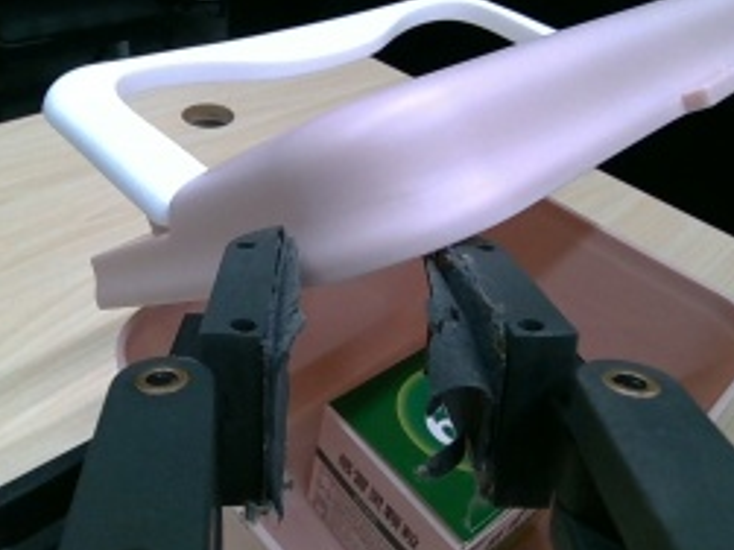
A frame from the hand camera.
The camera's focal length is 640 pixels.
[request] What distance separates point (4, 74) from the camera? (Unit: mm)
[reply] I'd estimate 1857 mm.
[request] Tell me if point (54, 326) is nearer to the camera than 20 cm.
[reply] Nope
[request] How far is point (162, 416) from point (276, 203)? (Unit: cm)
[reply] Around 6 cm.
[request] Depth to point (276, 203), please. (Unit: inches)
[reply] Depth: 4 in.
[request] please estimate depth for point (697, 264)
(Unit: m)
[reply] Roughly 0.52 m.
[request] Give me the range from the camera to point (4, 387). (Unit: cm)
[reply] It's 33 cm away.
